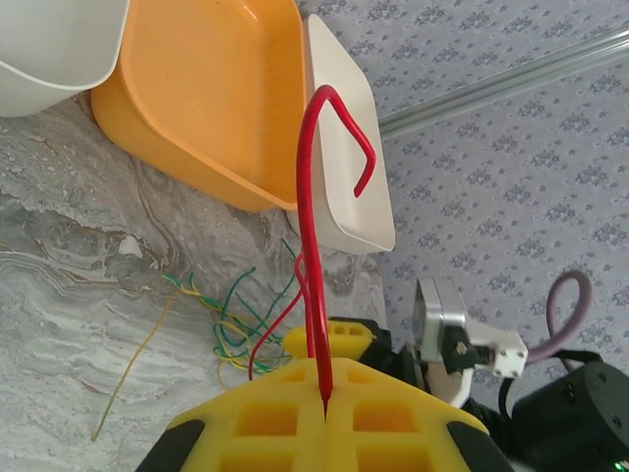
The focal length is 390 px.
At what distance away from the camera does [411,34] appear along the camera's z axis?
696mm

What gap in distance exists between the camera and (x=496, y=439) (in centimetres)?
25.0

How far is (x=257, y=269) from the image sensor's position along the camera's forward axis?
0.467 meters

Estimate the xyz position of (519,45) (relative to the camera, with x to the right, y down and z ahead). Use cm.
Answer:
(39.0, -37.2, 74.3)

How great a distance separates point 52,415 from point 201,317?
14.6 centimetres

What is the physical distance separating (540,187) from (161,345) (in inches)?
29.47

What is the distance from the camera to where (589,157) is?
0.733m

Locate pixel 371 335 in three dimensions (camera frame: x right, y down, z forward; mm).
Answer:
(38, 72, 281)

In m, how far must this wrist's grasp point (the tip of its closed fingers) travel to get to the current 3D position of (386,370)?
0.195

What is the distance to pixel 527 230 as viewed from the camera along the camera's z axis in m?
0.762

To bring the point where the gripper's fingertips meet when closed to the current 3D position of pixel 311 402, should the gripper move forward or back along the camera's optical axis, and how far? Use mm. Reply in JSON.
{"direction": "back", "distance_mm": 23}

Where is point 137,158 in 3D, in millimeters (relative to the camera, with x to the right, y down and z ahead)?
(-166, -71, 350)

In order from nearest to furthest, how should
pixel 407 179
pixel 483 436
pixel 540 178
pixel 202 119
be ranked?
pixel 483 436 < pixel 202 119 < pixel 540 178 < pixel 407 179

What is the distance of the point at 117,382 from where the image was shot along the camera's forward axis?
29.1 centimetres

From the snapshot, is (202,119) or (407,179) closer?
(202,119)

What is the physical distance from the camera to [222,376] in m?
0.382

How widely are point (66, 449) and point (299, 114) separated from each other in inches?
16.40

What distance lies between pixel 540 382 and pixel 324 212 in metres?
0.530

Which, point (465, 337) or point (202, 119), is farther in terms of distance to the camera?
point (202, 119)

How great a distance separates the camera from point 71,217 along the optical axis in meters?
0.287

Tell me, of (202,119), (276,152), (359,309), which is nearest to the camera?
(202,119)

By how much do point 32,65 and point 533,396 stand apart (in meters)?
0.413

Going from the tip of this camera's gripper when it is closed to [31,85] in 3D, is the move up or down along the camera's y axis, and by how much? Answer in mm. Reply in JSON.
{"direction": "up", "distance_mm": 120}

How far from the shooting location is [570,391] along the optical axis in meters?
0.217

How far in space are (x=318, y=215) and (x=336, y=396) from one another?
1.456 ft

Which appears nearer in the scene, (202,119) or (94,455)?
(94,455)

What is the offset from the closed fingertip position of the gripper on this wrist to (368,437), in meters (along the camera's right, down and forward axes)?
(0.006, -0.004, -0.033)
